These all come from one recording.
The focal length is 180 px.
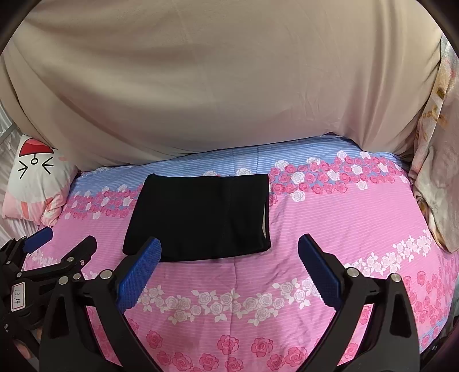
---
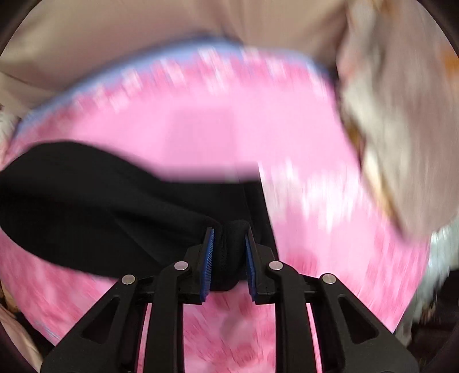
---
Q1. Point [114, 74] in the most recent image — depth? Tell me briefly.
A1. 311 mm or so.

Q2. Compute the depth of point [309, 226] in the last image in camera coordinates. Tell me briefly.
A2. Somewhere near 175 mm.

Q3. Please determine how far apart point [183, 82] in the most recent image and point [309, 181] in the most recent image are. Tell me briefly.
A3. Roughly 259 mm in a straight line.

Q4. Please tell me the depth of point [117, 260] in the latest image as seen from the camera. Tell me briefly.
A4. About 141 mm from the camera.

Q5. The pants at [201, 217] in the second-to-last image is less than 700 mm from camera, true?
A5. yes

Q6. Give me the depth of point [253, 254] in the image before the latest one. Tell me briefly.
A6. Estimated at 311 mm.

